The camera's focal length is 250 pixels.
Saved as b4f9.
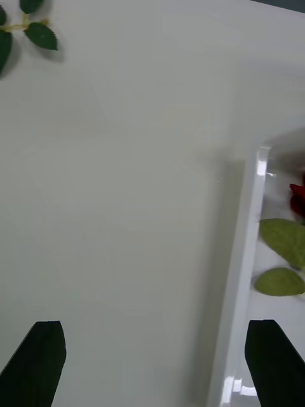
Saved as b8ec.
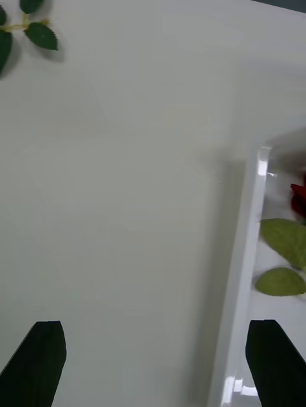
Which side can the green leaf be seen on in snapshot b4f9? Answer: Left.
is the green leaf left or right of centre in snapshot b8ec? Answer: Left.
